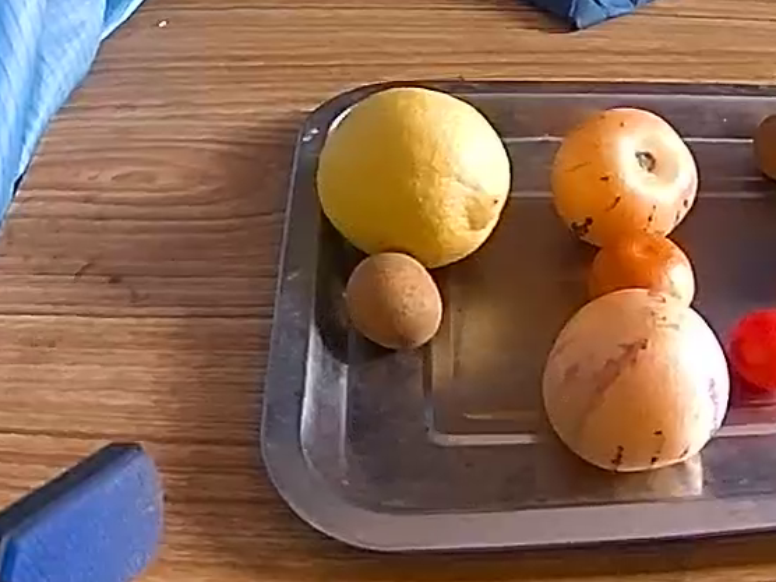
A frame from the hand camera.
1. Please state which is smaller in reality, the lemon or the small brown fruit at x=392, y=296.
The small brown fruit.
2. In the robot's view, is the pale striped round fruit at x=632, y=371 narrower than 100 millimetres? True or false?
True.
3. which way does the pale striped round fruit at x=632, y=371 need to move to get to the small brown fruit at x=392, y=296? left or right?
Left.
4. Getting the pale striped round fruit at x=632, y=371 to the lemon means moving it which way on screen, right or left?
Left.
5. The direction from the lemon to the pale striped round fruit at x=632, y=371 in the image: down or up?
Down.
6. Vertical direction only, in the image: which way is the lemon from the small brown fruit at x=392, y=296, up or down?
Up.
